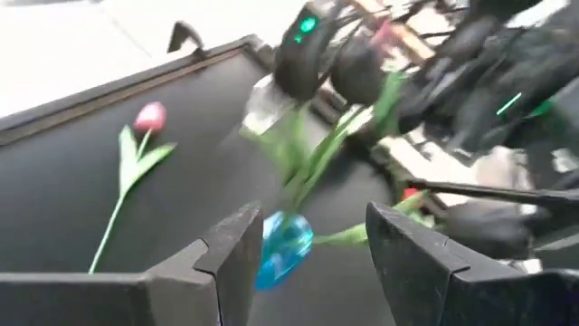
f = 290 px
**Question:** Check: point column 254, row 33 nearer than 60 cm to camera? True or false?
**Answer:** false

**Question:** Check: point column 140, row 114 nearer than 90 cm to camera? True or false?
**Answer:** true

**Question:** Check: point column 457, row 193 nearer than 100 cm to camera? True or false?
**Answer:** true

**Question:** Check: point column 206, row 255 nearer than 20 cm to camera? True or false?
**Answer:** true

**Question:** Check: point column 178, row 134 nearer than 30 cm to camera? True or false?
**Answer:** false

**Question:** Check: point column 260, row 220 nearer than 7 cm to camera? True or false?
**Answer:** false

